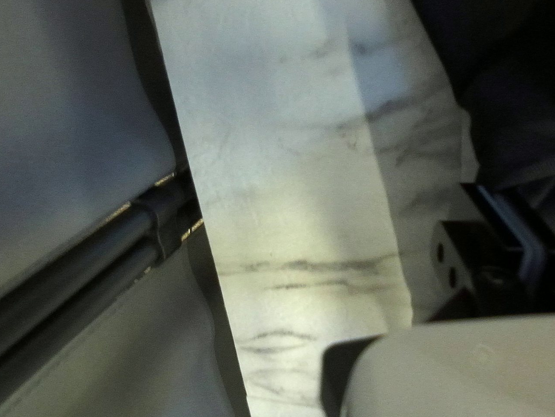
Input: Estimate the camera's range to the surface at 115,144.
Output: The z-distance from the camera to the surface at 115,144 is 263 mm.
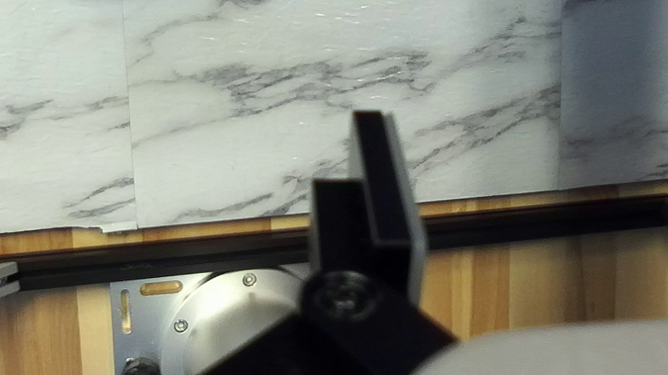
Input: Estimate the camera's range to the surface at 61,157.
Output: The z-distance from the camera to the surface at 61,157 is 530 mm.
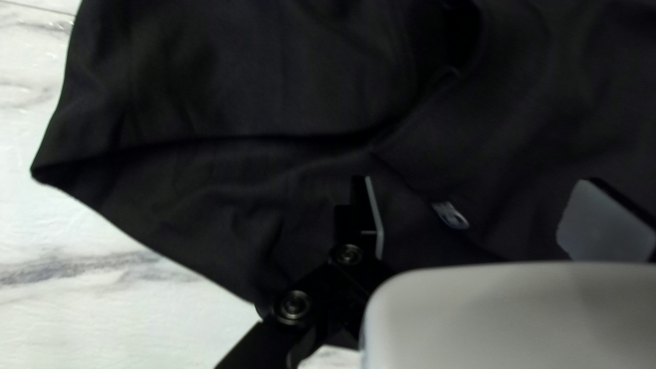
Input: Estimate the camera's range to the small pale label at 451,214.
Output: The z-distance from the camera to the small pale label at 451,214 is 184 mm.
